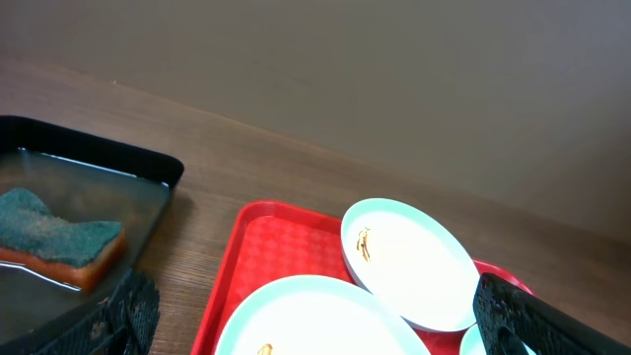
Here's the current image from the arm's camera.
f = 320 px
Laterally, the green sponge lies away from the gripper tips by 180 millimeters to the left.
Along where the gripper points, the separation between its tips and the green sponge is 116 millimeters.
